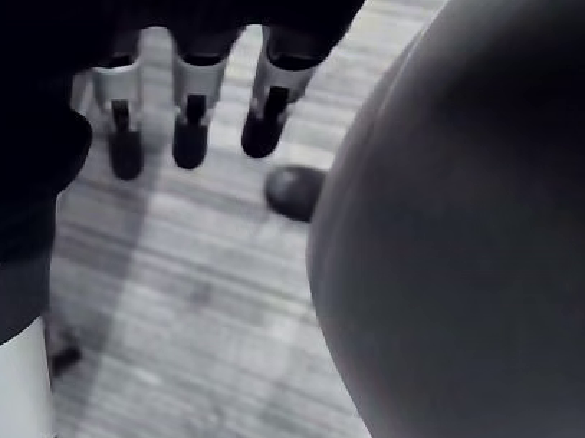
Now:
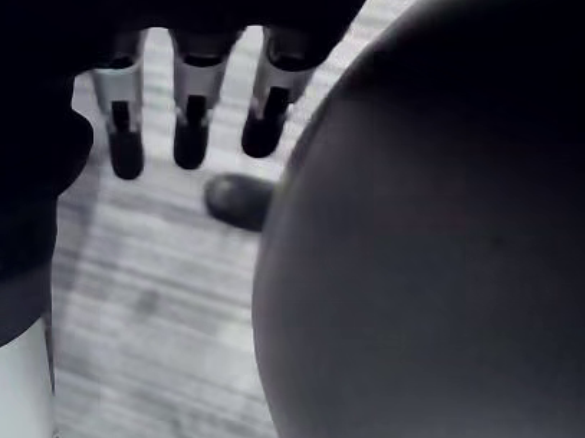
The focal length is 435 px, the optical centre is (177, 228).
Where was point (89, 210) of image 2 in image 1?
[144, 200]
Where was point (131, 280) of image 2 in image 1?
[185, 272]
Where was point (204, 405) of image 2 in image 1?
[255, 400]
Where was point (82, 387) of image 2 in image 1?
[132, 375]
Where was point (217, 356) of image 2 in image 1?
[270, 352]
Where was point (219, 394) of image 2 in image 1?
[270, 390]
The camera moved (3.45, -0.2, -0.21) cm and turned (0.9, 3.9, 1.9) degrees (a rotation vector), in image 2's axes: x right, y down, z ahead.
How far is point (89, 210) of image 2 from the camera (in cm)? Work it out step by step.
Match in image 1: (144, 200)
Lens distortion: small
Corrected for the turn = (144, 200) rotated by (-0.9, -3.9, -1.9) degrees = (113, 208)
Shift in x = 113 - 89 = 24 px
Pixels from centre = 113 - 177 = -64 px
Depth = (focal length * move right - pixels from centre * move ahead) / shift = (435 * 3.45 - (-64) * (-0.21)) / 24 = (1500.75 - 13.44) / 24 = 1487.31 / 24 = 62.0 cm
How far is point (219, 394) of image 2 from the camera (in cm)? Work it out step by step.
Match in image 1: (270, 390)
Lens distortion: small
Corrected for the turn = (270, 390) rotated by (-0.9, -3.9, -1.9) degrees = (245, 393)
Shift in x = 245 - 219 = 26 px
Pixels from centre = 245 - 177 = 68 px
Depth = (focal length * move right - pixels from centre * move ahead) / shift = (435 * 3.45 - 68 * (-0.21)) / 26 = (1500.75 - (-14.28)) / 26 = 1515.03 / 26 = 58.3 cm
